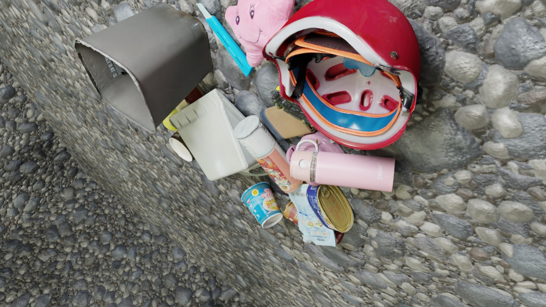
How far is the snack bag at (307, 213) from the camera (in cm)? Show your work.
Edges: (302, 184), (325, 245)
Actual size across the line of sight: about 17.3 cm
Apparent size = sqrt((325 - 302)^2 + (245 - 184)^2) = 65 px
Focal length: about 390 px
Distance from the camera = focal length * actual size / apparent size = 390 * 17.3 / 65 = 103.8 cm
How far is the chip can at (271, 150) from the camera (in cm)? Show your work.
Edges: (242, 120), (294, 191)
Actual size across the line of sight: about 21.3 cm
Apparent size = sqrt((294 - 242)^2 + (191 - 120)^2) = 88 px
Distance from the camera = focal length * actual size / apparent size = 390 * 21.3 / 88 = 94.4 cm
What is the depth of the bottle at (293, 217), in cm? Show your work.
Edges: (285, 208), (341, 241)
Actual size across the line of sight: about 18.1 cm
Apparent size = sqrt((341 - 285)^2 + (241 - 208)^2) = 65 px
Distance from the camera = focal length * actual size / apparent size = 390 * 18.1 / 65 = 108.6 cm
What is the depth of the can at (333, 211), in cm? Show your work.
Edges: (310, 185), (343, 232)
Actual size across the line of sight: about 14.2 cm
Apparent size = sqrt((343 - 310)^2 + (232 - 185)^2) = 57 px
Distance from the camera = focal length * actual size / apparent size = 390 * 14.2 / 57 = 97.2 cm
